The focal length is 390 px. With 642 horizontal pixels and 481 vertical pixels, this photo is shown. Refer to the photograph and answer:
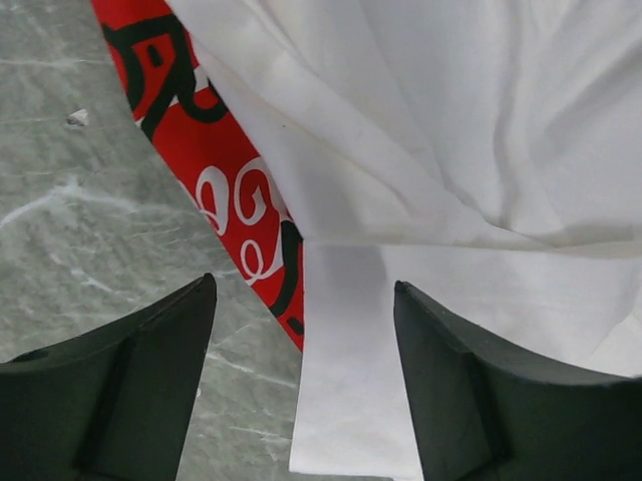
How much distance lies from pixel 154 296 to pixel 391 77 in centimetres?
18.1

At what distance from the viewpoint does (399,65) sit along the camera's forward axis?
0.185m

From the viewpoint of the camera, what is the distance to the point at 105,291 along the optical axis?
238 mm

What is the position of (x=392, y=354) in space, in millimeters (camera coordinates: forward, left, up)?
(177, -33, -50)

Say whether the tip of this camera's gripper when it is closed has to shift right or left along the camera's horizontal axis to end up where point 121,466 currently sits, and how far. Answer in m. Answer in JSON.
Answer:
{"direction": "left", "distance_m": 0.036}

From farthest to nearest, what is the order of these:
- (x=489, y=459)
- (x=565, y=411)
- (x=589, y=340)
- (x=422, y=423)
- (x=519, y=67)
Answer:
(x=589, y=340) → (x=519, y=67) → (x=422, y=423) → (x=489, y=459) → (x=565, y=411)

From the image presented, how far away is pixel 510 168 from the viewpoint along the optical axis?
19.5cm

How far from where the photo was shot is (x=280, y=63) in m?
0.190

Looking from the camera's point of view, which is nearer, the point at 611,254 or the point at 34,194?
the point at 611,254

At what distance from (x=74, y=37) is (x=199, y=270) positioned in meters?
0.135

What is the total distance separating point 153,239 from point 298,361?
11.2 cm

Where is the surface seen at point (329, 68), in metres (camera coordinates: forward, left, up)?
(0.189, -0.005, 0.084)

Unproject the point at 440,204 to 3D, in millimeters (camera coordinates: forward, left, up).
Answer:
(203, -63, 20)

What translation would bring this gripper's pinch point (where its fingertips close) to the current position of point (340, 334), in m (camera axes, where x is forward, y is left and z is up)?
(0.031, -0.016, -0.024)

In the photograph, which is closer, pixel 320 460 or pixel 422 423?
pixel 422 423

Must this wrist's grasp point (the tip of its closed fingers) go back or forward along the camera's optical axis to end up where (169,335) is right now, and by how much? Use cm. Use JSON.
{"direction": "back", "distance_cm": 4.5}

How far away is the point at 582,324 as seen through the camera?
0.693 ft

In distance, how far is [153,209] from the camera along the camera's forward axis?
21.9 centimetres

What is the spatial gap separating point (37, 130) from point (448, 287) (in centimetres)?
23.6

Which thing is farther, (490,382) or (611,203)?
(611,203)

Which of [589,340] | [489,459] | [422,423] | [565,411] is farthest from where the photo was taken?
[589,340]

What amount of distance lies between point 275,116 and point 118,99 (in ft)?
0.276

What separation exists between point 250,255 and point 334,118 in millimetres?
81

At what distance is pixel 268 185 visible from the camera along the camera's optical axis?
0.658 ft

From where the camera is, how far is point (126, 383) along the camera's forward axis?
82 millimetres

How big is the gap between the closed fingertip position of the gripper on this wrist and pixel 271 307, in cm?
7.5

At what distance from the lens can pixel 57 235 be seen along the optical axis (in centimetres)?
23.0
